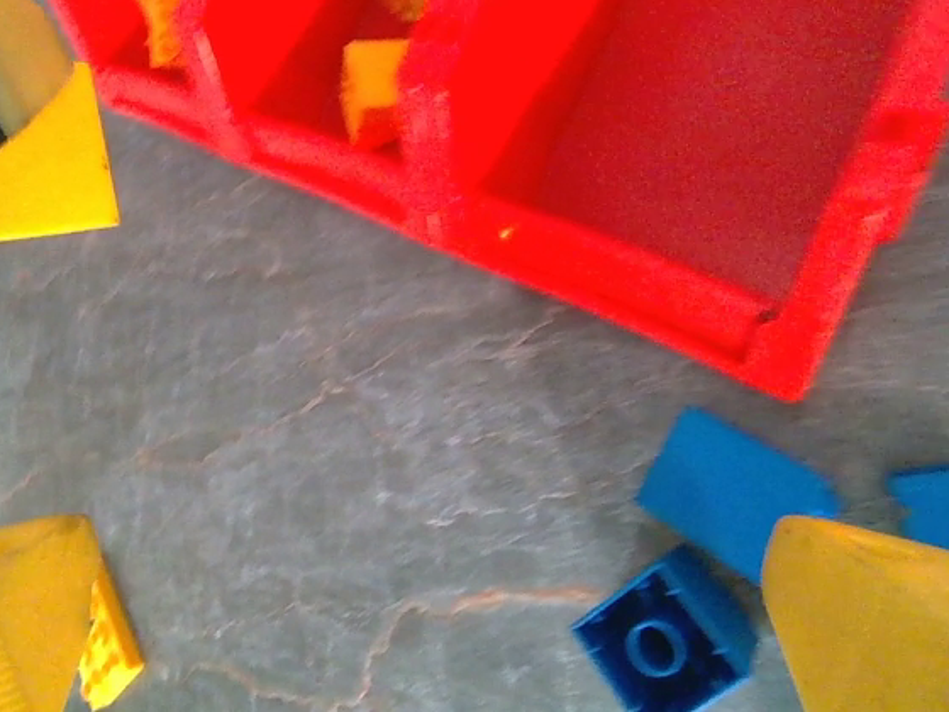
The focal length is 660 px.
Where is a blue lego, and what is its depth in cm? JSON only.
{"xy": [719, 483], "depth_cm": 17.6}
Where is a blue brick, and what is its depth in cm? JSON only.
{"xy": [929, 492], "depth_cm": 15.3}
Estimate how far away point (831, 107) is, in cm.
20.4
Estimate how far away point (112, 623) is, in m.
0.322
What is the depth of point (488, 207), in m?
0.210
